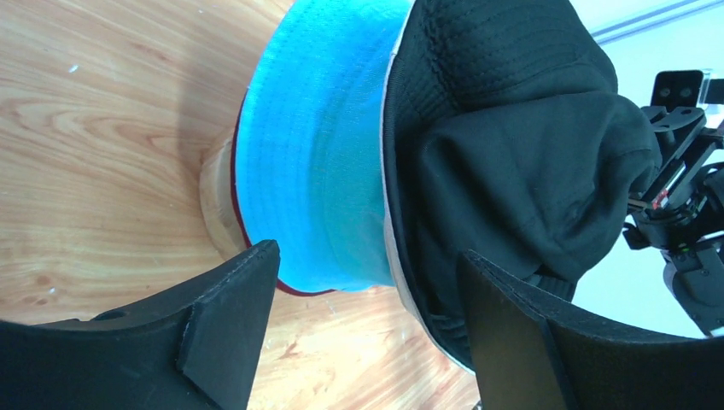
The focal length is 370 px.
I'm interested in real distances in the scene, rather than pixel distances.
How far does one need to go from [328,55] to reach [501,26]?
3.36 inches

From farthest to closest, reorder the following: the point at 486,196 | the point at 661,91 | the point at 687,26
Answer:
1. the point at 687,26
2. the point at 661,91
3. the point at 486,196

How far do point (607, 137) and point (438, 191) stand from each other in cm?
8.1

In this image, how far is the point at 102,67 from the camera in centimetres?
24.0

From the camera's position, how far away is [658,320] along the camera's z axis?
2.174ft

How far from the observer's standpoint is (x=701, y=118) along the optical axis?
1.052ft

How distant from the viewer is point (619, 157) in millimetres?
165

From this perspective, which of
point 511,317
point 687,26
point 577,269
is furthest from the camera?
point 687,26

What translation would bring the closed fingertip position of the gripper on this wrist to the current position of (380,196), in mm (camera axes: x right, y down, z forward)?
(7, -24, 39)

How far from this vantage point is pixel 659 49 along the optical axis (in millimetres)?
690

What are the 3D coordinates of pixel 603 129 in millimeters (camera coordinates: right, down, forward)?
(103, -35, 161)

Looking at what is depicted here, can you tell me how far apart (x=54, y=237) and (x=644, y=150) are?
30.9cm

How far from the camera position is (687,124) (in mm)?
318

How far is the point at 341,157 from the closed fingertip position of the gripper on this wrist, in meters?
0.065

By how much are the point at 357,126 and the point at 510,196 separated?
0.269 feet

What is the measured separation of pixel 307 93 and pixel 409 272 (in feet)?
0.363

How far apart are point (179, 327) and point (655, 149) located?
222mm

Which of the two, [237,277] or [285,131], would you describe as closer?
[237,277]

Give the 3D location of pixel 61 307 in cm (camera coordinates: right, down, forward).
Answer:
(-17.1, 5.5, 20.3)

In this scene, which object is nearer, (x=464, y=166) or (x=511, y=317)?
(x=511, y=317)

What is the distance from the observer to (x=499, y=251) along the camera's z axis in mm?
176

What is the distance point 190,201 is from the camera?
278 mm

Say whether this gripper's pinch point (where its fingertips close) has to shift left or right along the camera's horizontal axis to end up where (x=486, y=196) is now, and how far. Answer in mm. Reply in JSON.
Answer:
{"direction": "right", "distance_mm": 52}

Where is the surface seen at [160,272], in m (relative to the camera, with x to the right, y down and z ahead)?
(-0.143, 0.044, 0.251)

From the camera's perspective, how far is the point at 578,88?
0.576ft

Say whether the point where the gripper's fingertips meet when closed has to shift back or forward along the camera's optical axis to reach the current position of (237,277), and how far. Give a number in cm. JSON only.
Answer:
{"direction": "back", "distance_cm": 4.4}
